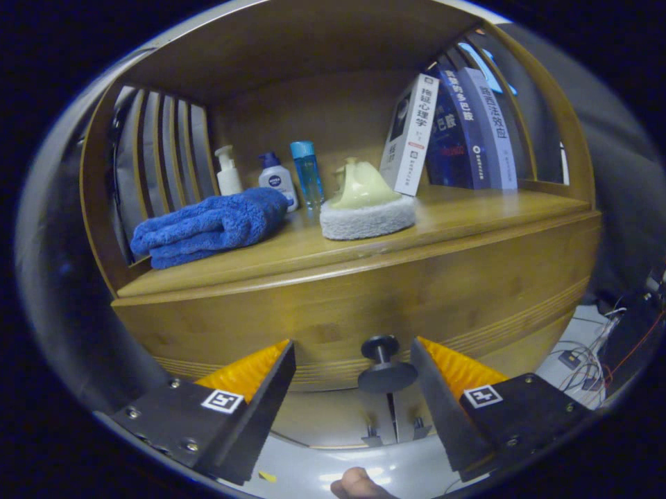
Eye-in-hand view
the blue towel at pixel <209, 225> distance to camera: 19cm
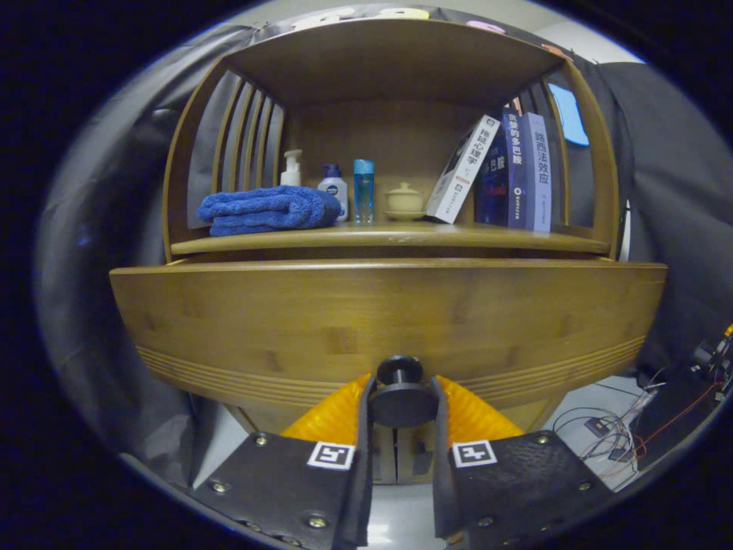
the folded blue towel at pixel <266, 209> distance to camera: 27cm
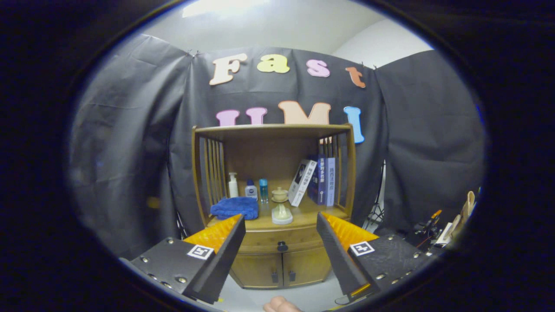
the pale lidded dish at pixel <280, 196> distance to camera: 69cm
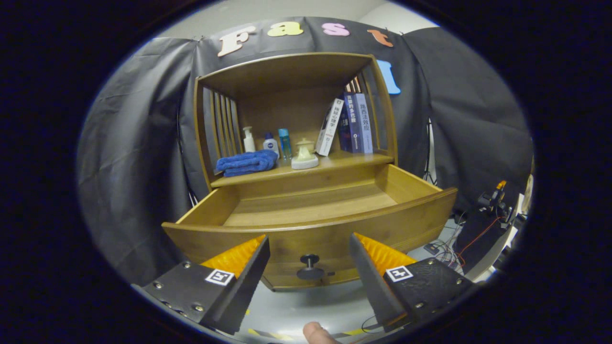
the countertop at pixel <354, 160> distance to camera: 45cm
